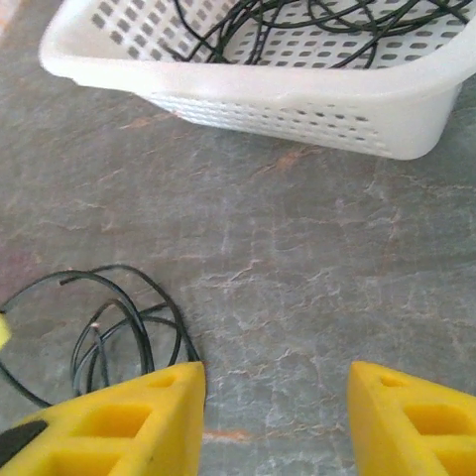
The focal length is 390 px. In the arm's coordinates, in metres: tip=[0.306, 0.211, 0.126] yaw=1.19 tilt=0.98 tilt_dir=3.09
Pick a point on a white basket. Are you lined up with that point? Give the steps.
White basket: pixel (323, 96)
Where the gripper would land if it went straight down: (377, 400)
Error right in the image ≈ 0.016 m (as if seen from straight overhead; perspective puts the point's pixel left of the landing spot)
Error up in the image ≈ 0.087 m
Image right, in the arm's axes = (cos(yaw), sin(yaw)) = (cos(1.19), sin(1.19)) = (0.372, 0.928)
Image up, in the arm's axes = (-sin(yaw), cos(yaw)) = (-0.928, 0.372)
Move = error right * image right + error up * image up = 0.016 * (0.372, 0.928) + 0.087 * (-0.928, 0.372) = (-0.075, 0.047) m
New position = tip + move = (0.306, 0.211) + (-0.075, 0.047) = (0.231, 0.258) m
Distance to move = sqrt((-0.075)^2 + 0.047^2) = 0.089 m
Lined up (within 0.02 m)? 0.089 >= 0.02, so no
